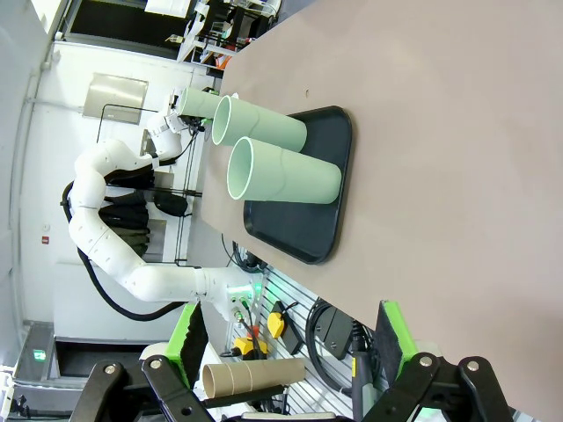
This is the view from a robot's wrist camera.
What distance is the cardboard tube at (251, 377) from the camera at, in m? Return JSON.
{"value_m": 0.67}
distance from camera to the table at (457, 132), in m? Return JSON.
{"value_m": 0.32}
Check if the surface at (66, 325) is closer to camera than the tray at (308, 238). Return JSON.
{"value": false}
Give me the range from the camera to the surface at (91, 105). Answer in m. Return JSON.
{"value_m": 3.49}
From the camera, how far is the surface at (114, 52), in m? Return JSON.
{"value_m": 3.48}
